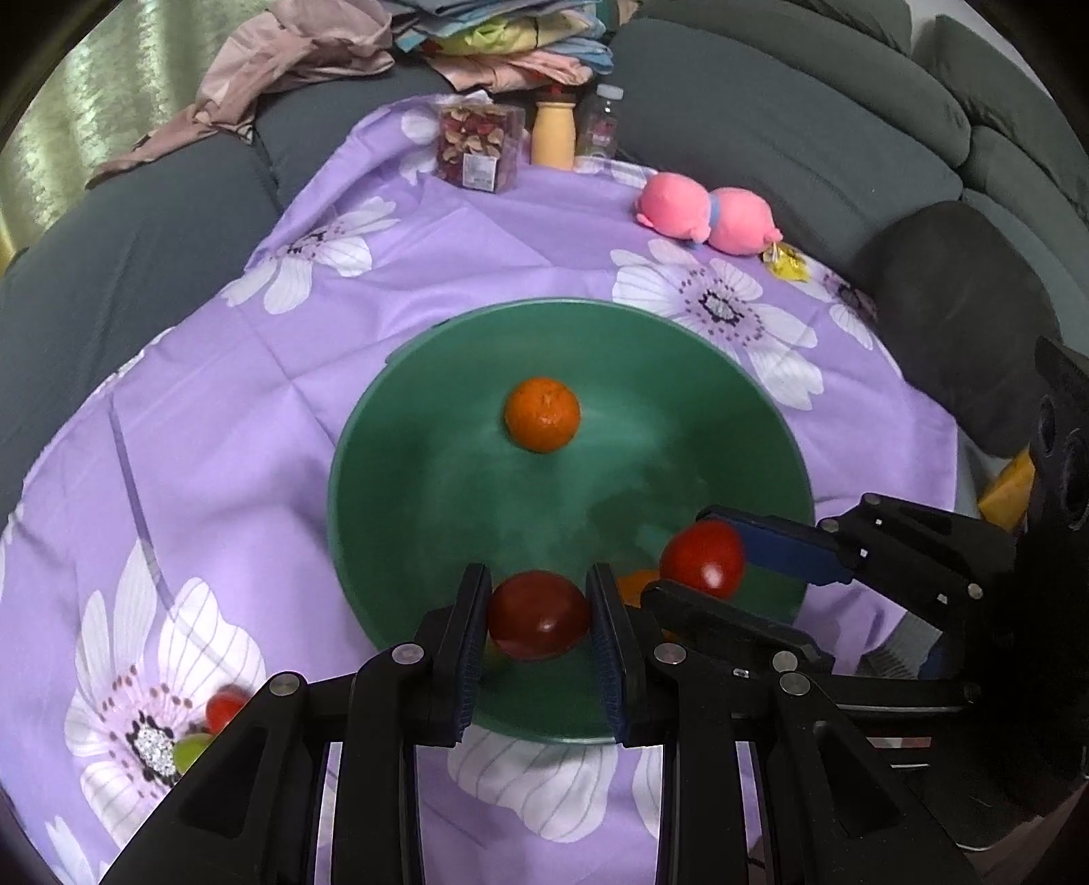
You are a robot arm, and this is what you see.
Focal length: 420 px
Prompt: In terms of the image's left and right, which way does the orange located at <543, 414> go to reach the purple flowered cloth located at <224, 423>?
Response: Left.

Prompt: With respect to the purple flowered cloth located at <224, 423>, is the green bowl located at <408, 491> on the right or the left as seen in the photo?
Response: Right.

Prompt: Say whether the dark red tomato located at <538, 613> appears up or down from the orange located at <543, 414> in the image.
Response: Down.

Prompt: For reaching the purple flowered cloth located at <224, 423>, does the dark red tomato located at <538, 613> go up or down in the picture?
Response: Up.

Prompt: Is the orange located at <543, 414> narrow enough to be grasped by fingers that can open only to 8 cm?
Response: Yes.

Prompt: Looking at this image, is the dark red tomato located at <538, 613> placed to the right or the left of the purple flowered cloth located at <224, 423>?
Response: Right.

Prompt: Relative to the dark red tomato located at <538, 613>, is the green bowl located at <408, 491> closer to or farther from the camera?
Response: Farther.

